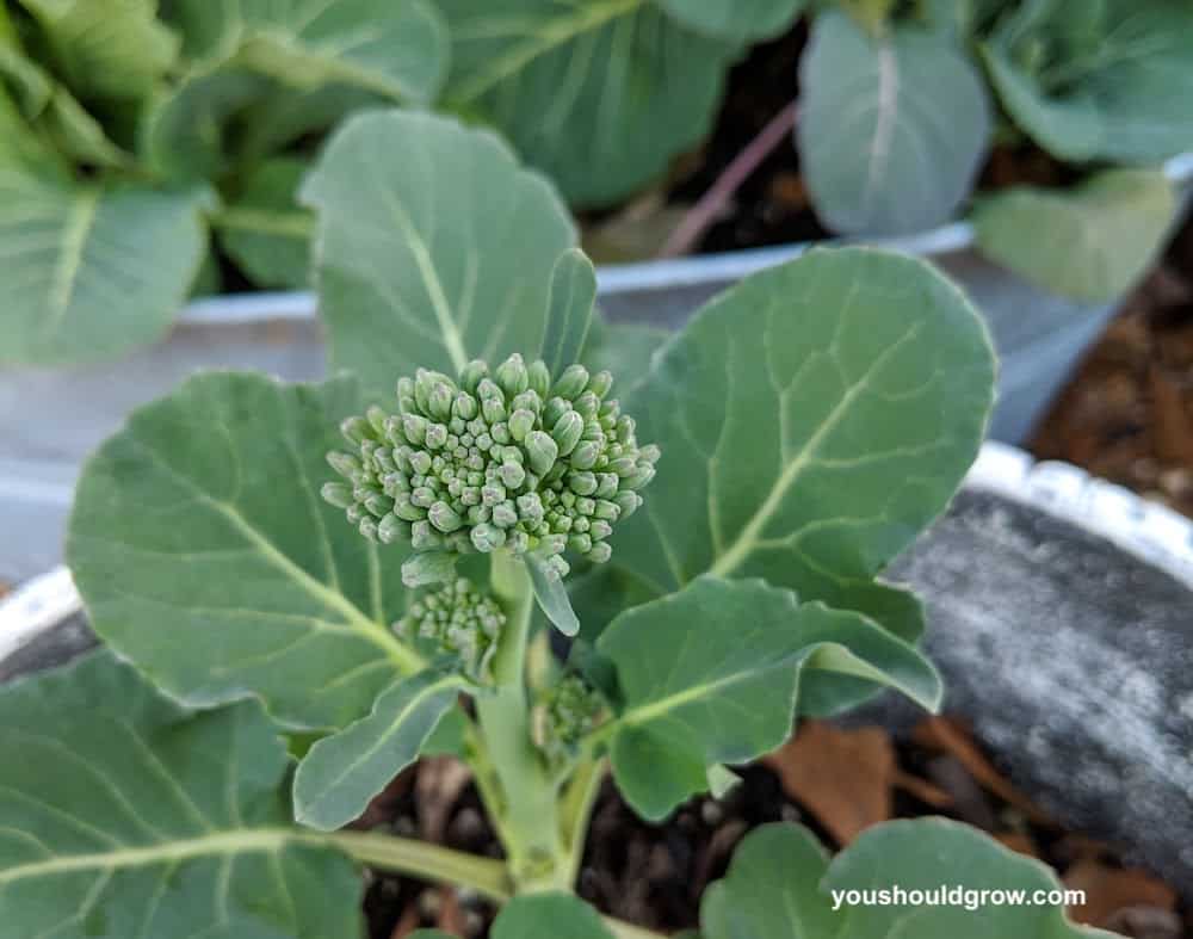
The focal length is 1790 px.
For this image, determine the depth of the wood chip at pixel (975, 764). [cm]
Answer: roughly 43.0cm
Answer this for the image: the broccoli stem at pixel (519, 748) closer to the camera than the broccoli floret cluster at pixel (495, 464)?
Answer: no
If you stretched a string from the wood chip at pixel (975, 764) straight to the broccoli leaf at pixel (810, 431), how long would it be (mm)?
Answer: roughly 120mm
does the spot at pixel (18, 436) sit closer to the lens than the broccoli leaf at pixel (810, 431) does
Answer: no
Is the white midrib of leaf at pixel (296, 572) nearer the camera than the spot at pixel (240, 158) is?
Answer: yes
